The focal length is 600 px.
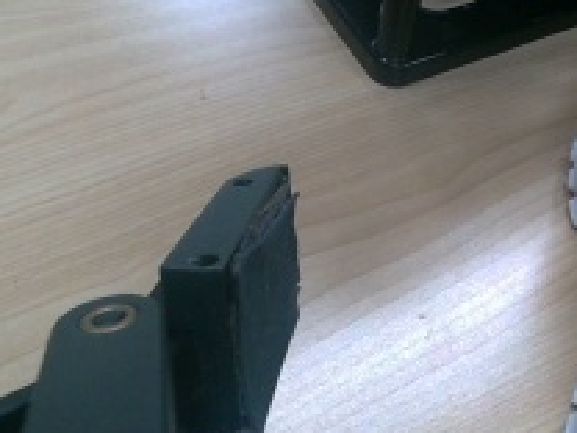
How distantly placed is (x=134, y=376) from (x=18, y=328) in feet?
0.56

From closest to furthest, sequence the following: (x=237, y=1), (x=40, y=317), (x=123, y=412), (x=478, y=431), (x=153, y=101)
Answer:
(x=123, y=412), (x=478, y=431), (x=40, y=317), (x=153, y=101), (x=237, y=1)

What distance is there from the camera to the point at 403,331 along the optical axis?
21.5 centimetres

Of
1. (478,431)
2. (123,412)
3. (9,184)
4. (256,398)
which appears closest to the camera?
(123,412)

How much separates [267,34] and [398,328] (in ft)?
0.53

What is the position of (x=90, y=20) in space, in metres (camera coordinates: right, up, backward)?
(-0.091, 0.092, -0.304)

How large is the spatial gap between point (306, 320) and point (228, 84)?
11.9cm

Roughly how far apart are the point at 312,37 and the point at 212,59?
0.05m

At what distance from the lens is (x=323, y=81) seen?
0.28m

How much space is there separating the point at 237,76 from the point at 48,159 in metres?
0.09

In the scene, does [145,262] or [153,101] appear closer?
[145,262]

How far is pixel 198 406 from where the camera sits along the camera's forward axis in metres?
0.08

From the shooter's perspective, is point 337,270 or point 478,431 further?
point 337,270

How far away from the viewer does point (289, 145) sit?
10.30 inches

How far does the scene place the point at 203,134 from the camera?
0.871 feet

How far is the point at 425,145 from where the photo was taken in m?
0.26

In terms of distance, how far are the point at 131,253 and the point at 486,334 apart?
0.442 ft

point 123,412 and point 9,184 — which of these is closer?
point 123,412

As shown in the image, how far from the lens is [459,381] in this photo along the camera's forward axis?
0.671 feet

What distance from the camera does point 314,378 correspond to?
0.681ft

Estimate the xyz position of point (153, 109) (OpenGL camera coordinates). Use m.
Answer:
(-0.056, 0.046, -0.273)

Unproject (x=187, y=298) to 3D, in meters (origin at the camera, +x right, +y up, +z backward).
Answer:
(-0.012, -0.010, -0.080)

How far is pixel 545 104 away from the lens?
0.27m
